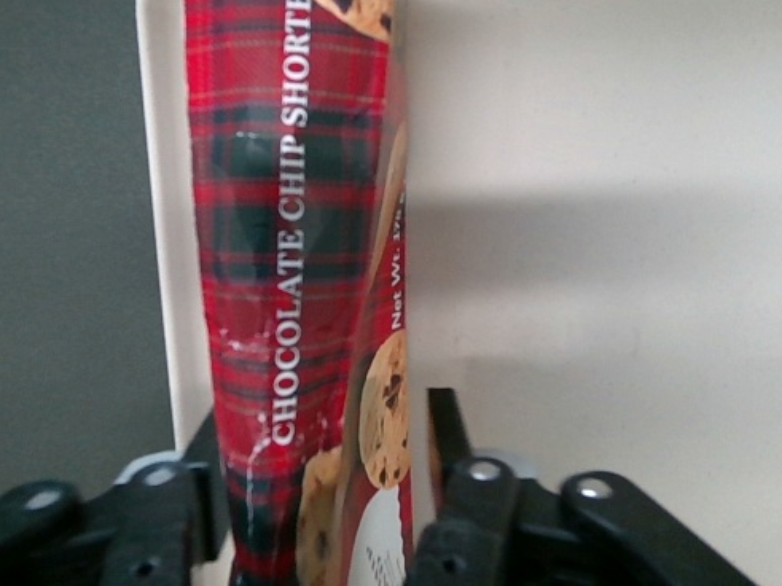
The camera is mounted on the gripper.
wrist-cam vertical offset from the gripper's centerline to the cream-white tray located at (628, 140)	7 cm up
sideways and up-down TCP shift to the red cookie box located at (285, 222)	0 cm to the left; 6 cm up
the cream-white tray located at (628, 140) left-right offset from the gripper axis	9 cm to the right
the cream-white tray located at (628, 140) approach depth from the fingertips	4 cm
